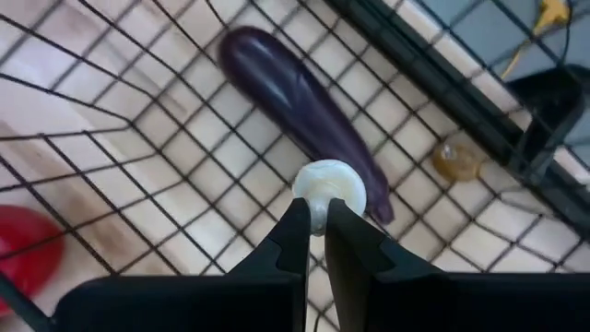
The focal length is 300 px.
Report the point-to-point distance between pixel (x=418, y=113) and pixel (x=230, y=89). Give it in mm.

139mm.

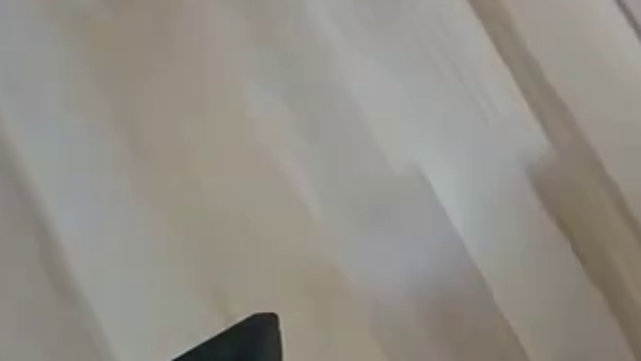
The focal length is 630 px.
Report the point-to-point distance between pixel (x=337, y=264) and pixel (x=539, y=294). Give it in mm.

72mm.

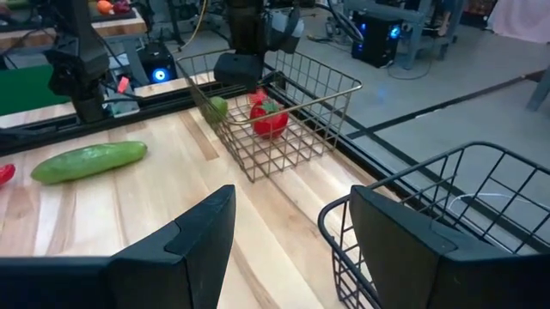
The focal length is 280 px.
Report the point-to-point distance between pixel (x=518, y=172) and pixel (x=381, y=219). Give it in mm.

2144mm.

